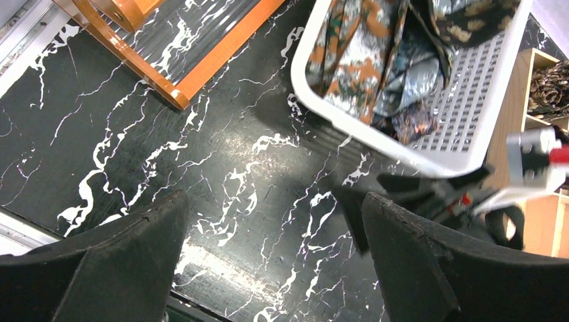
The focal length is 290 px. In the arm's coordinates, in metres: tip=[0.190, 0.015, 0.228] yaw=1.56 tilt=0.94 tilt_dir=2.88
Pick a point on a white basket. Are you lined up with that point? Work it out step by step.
White basket: at (447, 153)
Where the gripper would land, going straight down: (219, 182)
Error right in the picture ≈ 0.284 m
Error up in the picture ≈ 0.036 m
Picture right, in the arm's axes = (cos(yaw), sin(yaw)) = (cos(1.56), sin(1.56)) = (0.011, 1.000)
Picture up, in the arm's axes = (-sin(yaw), cos(yaw)) = (-1.000, 0.011)
Move = error right · picture right + error up · picture up = 0.284 · (0.011, 1.000) + 0.036 · (-1.000, 0.011) = (-0.033, 0.284) m
New position = tip + move = (0.190, 0.015) + (-0.033, 0.284) = (0.157, 0.299) m
Distance to move = √((-0.033)² + 0.284²) = 0.286 m
Lined up (within 0.02 m)? 0.286 ≥ 0.02, so no
